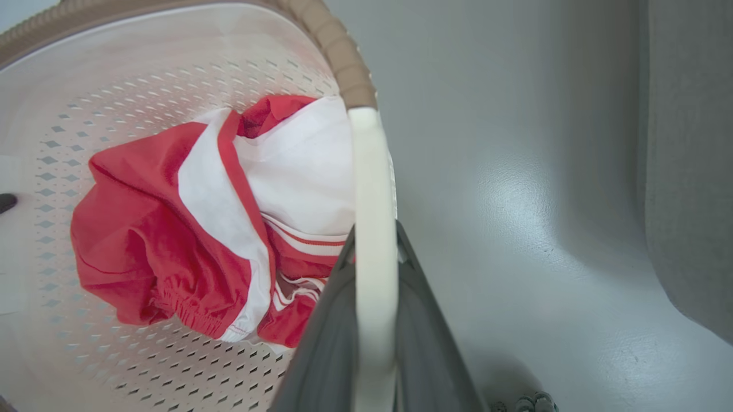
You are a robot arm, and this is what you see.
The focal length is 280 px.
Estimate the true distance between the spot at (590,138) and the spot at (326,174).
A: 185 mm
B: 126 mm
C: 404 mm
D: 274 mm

A: 185 mm

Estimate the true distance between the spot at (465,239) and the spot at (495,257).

25 mm

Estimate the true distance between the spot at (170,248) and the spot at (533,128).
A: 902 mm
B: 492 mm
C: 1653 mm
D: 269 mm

D: 269 mm

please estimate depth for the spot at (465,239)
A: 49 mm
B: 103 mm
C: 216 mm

C: 216 mm

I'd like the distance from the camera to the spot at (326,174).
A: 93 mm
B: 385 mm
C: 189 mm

C: 189 mm

